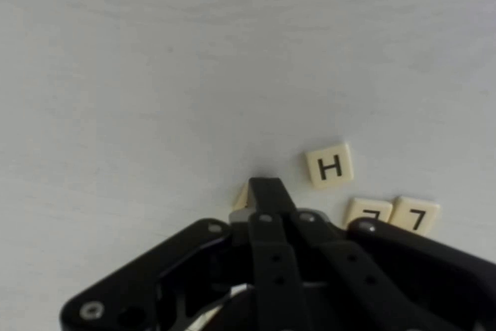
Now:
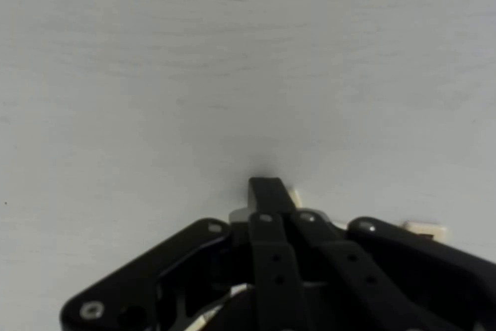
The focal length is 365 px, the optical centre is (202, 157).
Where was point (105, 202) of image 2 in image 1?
[84, 151]
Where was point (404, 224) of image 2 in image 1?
[397, 199]
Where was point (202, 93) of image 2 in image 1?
[189, 39]
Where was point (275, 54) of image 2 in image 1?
[270, 0]
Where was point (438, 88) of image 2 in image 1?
[443, 51]
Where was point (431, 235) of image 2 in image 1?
[423, 212]
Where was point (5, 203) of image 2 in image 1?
out of view
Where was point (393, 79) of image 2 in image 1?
[396, 38]
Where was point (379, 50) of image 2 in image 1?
[383, 2]
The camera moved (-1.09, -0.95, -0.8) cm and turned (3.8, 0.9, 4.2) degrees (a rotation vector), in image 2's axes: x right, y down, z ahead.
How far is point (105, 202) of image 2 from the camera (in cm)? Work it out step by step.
Same point in image 1: (84, 151)
Lens distortion: small
Without the rotation = (84, 151) rotated by (-3.8, -0.9, -4.2) degrees = (78, 184)
Disparity in x = 78 - 105 = -27 px
Pixels from centre = 78 - 202 = -124 px
Depth = (focal length * move right - pixels from centre * move ahead) / disparity = (365 * (-1.09) - (-124) * (-0.8)) / (-27) = (-397.85 - 99.2) / (-27) = -497.05 / (-27) = 18.4 cm
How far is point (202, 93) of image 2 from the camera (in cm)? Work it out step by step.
Same point in image 1: (189, 39)
Lens distortion: small
Without the rotation = (189, 39) rotated by (-3.8, -0.9, -4.2) degrees = (176, 67)
Disparity in x = 176 - 202 = -26 px
Pixels from centre = 176 - 202 = -26 px
Depth = (focal length * move right - pixels from centre * move ahead) / disparity = (365 * (-1.09) - (-26) * (-0.8)) / (-26) = (-397.85 - 20.8) / (-26) = -418.65 / (-26) = 16.1 cm
